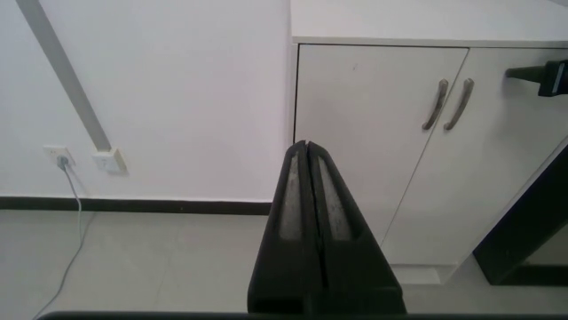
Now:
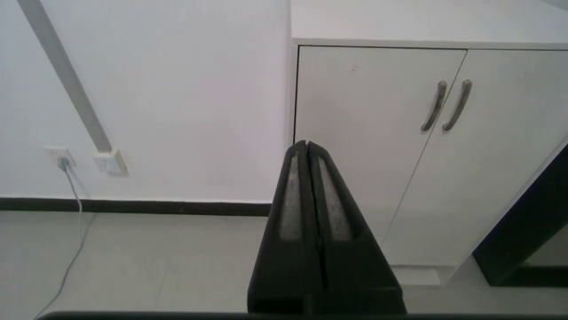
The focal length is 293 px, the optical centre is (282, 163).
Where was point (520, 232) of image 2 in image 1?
[521, 231]
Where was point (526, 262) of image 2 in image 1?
[527, 261]
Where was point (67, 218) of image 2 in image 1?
[67, 217]
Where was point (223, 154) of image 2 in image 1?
[222, 153]
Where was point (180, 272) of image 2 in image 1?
[180, 271]
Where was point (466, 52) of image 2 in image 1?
[468, 50]
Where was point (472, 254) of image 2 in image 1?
[472, 253]
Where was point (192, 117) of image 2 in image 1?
[191, 116]
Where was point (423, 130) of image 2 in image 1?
[424, 129]
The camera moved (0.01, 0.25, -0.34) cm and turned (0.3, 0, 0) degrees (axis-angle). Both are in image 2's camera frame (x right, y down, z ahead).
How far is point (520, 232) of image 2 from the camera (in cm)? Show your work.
Match in image 1: (521, 231)
Lens distortion: small
With the camera's turn undone = (521, 231) rotated by (-0.3, 0, 0) degrees = (521, 233)
Disparity in x = 521 - 520 = 1 px, too small to triangulate
Depth ~ 81.0 cm
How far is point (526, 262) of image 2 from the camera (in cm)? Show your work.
Match in image 1: (527, 261)
Lens distortion: small
With the camera's turn undone = (527, 261) rotated by (-0.3, 0, 0) degrees = (527, 263)
Disparity in x = 527 - 526 = 1 px, too small to triangulate
Depth ~ 86.6 cm
